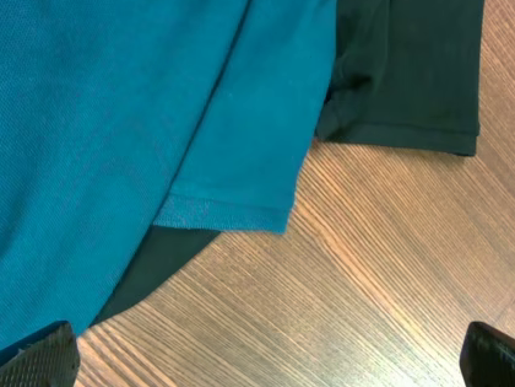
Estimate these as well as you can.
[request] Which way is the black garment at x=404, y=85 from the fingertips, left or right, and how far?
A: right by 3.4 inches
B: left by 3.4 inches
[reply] A
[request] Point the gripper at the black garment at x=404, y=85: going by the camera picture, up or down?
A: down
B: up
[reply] B
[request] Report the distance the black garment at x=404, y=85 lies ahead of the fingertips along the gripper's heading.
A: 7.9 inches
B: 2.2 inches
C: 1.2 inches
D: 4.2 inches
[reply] A
